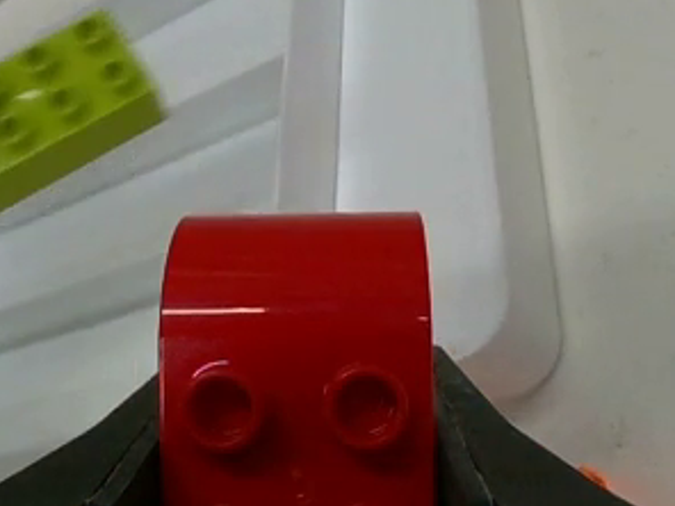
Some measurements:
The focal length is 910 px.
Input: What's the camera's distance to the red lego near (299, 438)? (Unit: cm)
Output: 9.7 cm
